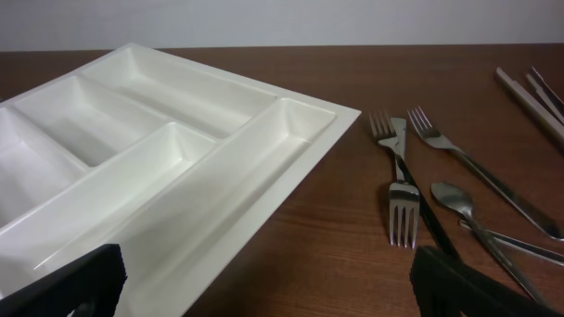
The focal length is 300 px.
fingertip distance (the spoon seen at column 454, row 197) (inches):
10
claw tip to the fork seen at column 403, row 192 distance (inches):
9
